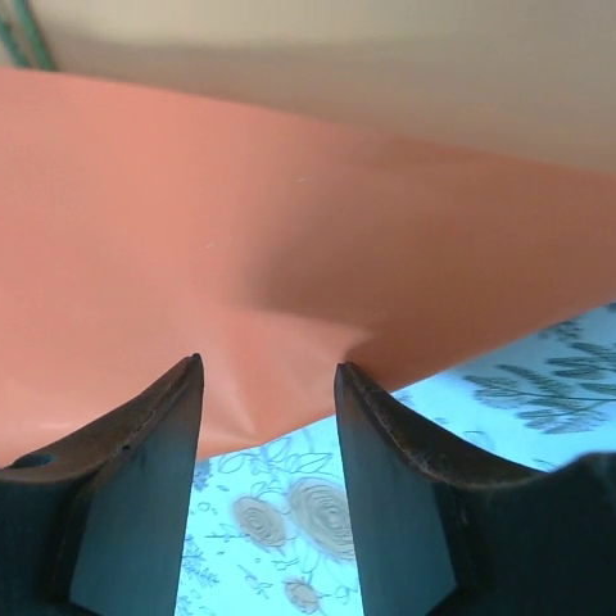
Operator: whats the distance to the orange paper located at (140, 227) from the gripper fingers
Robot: ~0.071 m
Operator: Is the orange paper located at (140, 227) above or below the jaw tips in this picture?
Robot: above
